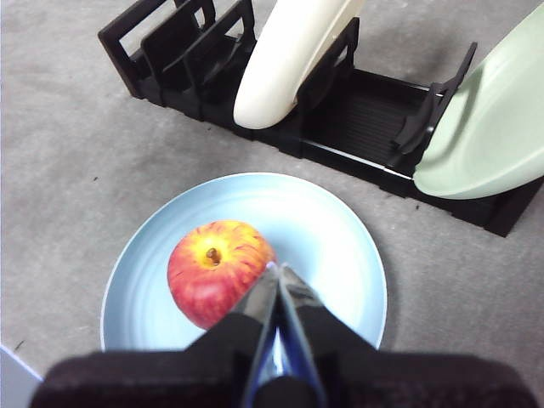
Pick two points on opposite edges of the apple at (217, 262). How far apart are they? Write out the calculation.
Physical size ≈ 6.5 cm
Edge pixels: (176, 304), (253, 227)
Apparent size = sqrt((253 - 176)^2 + (304 - 227)^2) = 109 px
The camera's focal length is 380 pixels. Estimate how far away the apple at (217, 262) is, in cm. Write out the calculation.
Distance from the camera = focal length * physical size / apparent size = 380 * 6.5 / 109 = 22.7 cm
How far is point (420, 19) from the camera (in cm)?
44.5
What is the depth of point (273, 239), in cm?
31.1
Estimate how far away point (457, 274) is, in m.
0.279
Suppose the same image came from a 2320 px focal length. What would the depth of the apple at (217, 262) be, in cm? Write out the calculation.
Distance from the camera = focal length * physical size / apparent size = 2320 * 6.5 / 109 = 138.3 cm
